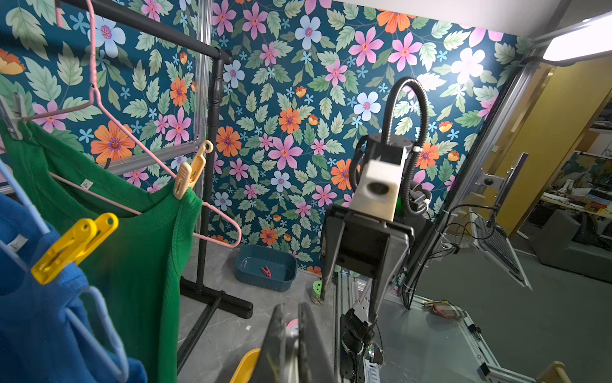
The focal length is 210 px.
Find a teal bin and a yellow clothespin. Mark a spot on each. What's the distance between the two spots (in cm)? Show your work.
Teal bin: at (256, 257), depth: about 97.8 cm
Yellow clothespin: at (90, 232), depth: about 13.5 cm
Offset across the image: about 25.7 cm
Depth offset = 97.8 - 13.5 = 84.3 cm
Total distance = sqrt(offset across the image^2 + depth offset^2) = sqrt(25.7^2 + 84.3^2) = 88.1 cm
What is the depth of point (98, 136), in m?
0.532
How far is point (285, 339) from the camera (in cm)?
7.1
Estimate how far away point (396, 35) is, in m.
0.687
